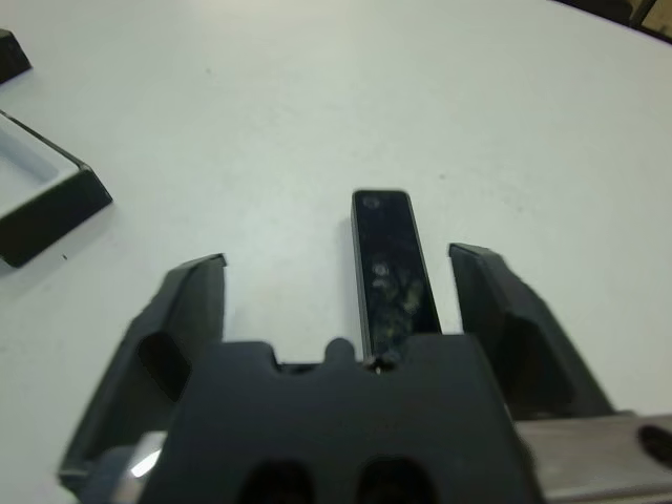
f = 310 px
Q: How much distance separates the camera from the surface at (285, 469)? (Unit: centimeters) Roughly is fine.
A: 4
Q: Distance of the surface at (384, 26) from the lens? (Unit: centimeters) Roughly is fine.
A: 30
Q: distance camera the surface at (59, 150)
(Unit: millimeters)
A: 138
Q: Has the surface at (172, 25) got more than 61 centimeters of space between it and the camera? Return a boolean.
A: False
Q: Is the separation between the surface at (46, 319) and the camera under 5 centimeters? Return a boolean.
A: False
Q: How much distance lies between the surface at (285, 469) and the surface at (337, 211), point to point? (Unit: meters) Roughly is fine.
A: 0.13
